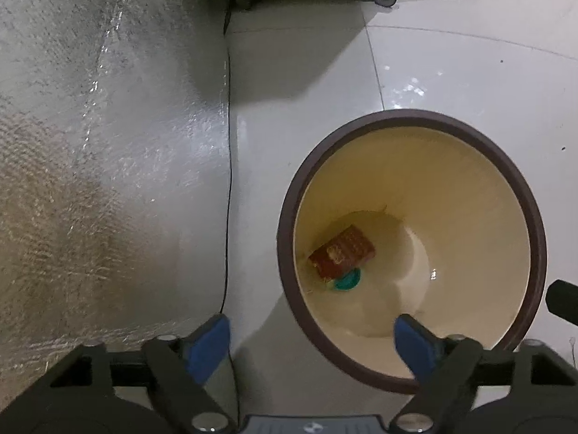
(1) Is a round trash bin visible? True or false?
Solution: True.
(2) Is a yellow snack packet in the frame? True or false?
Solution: False.
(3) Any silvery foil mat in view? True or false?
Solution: True.
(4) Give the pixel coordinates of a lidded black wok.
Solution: I'd need a view that shows the lidded black wok, and this one doesn't.
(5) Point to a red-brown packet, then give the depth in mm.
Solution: <342, 250>, 496 millimetres
